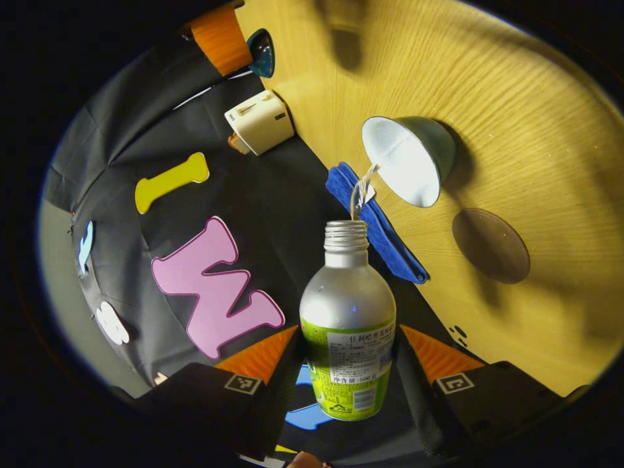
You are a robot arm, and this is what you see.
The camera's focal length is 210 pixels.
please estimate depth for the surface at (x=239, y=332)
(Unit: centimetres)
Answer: Approximately 47.0 cm.
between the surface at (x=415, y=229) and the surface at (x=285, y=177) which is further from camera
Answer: It would be the surface at (x=285, y=177).
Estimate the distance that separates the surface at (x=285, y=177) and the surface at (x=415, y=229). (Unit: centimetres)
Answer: Looks like 44.8 cm.
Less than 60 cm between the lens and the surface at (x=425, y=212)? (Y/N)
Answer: Y.
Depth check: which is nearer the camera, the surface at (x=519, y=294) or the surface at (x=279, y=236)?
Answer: It looks like the surface at (x=519, y=294) is nearer.
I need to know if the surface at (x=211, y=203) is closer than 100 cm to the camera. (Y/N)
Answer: Y.
